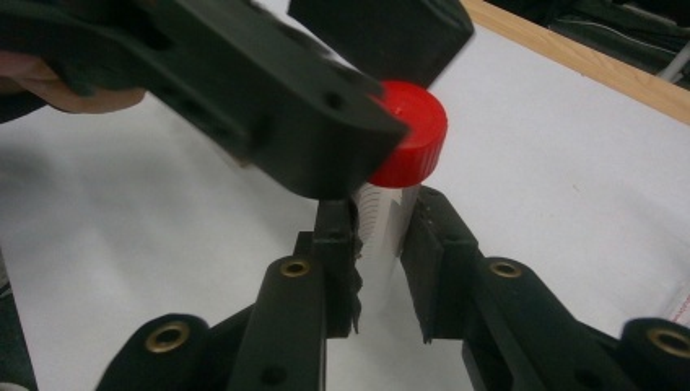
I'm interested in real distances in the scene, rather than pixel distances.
A straight line from the spot at pixel (135, 264) to the spot at pixel (614, 214) would be 33.9 centimetres long.
In this image, the depth of the spot at pixel (519, 153) is roughly 29.5 centimetres.
In this image, the depth of the spot at pixel (135, 264) is roughly 23.2 centimetres.
Relative to the camera, the spot at pixel (51, 188) sits at a depth of 27.0 centimetres.
